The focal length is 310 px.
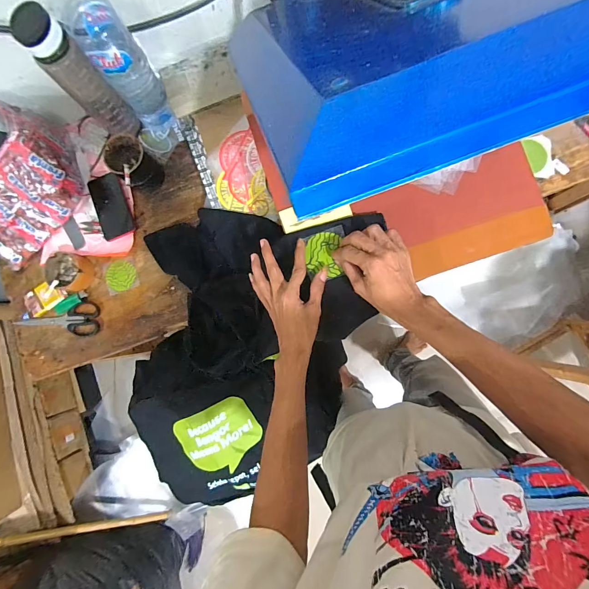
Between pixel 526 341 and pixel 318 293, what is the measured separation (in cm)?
119.7

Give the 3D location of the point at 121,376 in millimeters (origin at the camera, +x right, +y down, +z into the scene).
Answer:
(-735, 352, 1289)

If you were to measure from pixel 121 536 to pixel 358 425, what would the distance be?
1040 mm

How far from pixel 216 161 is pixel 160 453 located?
0.68 m

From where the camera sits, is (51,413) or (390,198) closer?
(390,198)

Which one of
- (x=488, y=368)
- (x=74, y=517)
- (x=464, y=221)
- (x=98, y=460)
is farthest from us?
(x=98, y=460)

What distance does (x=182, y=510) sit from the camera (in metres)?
1.19

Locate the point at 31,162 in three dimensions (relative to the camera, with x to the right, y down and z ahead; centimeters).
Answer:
(-50.7, -25.2, 60.1)

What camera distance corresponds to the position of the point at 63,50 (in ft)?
1.71

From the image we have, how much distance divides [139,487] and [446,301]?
1462 millimetres

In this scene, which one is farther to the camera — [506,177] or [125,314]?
[125,314]

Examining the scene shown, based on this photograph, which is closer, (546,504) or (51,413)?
(546,504)

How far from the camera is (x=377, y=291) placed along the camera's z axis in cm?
40.8

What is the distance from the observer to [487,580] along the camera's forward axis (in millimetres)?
216

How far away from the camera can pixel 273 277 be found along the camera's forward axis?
463 mm

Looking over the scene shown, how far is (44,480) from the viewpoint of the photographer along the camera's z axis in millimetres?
950

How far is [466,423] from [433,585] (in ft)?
1.02

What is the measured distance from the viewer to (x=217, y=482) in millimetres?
713

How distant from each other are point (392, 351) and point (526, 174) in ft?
2.65

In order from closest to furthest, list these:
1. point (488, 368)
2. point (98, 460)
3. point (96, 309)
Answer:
point (488, 368), point (96, 309), point (98, 460)

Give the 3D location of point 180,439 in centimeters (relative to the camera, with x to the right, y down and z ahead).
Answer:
(-26.2, 33.3, 69.1)

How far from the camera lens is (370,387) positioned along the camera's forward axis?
1253 millimetres

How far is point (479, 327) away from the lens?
4.191ft
